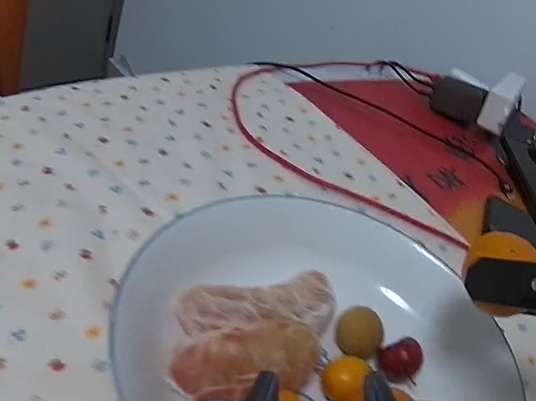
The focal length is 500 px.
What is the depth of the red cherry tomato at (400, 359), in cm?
26.7
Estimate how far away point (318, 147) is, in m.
0.429
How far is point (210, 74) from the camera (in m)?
0.467
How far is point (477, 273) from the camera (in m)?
0.172
